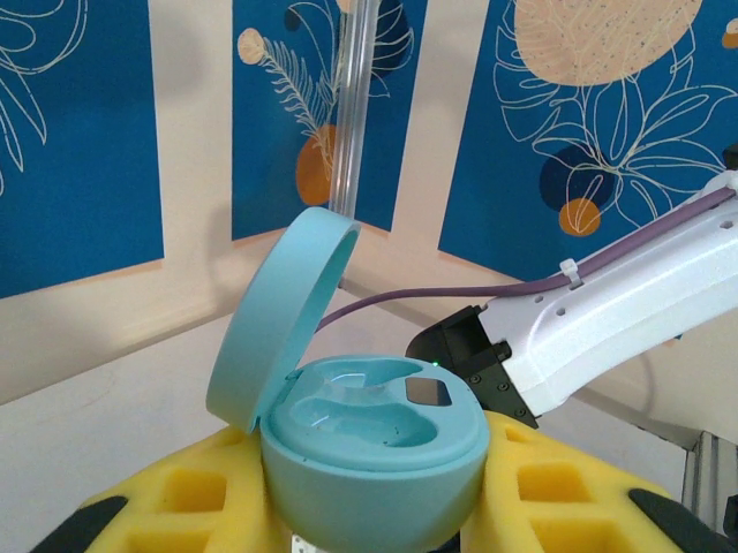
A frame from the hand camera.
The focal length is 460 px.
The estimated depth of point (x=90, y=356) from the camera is six hundred forty-three millimetres.
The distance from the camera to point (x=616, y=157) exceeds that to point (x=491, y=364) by four hundred eleven millimetres.
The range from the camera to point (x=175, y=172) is six hundred fifty-two millimetres.
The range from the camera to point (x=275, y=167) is eight hundred three millimetres.
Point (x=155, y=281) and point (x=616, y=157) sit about seven hundred eleven millimetres from each other.
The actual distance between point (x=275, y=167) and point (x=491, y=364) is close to six hundred fifty millimetres.
